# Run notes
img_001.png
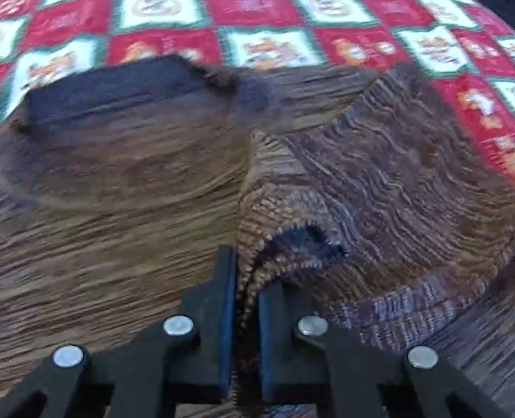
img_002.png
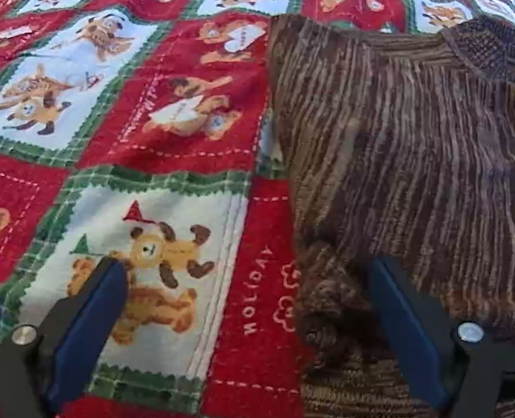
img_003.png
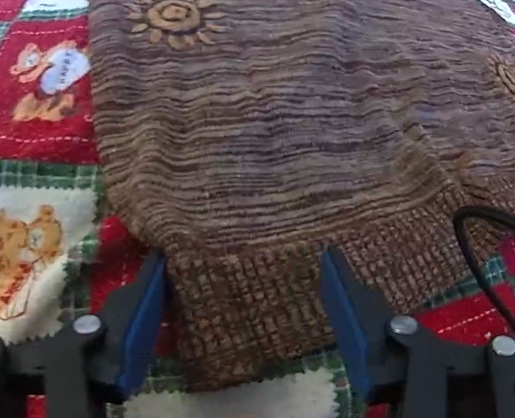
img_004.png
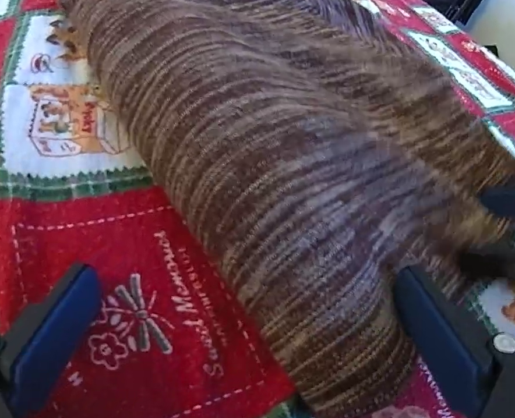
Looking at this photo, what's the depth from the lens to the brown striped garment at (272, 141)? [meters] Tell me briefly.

0.113 m from the camera.

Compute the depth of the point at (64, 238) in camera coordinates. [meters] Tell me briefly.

Roughly 0.113 m from the viewpoint.

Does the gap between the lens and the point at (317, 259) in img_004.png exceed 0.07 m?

yes

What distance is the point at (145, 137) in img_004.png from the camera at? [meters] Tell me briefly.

About 0.125 m.

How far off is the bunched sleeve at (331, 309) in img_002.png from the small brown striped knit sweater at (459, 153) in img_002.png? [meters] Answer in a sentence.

That's roughly 0.094 m.

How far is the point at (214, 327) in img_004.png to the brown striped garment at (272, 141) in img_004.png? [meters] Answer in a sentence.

It's about 0.064 m.

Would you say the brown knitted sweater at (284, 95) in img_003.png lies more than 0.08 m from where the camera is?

yes

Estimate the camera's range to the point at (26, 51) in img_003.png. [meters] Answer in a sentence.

It's about 0.147 m away.

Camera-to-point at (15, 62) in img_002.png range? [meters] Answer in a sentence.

I'd say 0.184 m.

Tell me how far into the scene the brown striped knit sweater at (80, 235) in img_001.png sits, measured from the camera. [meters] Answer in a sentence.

The brown striped knit sweater at (80, 235) in img_001.png sits about 0.166 m away.

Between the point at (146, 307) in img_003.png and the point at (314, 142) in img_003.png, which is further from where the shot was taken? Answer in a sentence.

My answer is the point at (314, 142) in img_003.png.

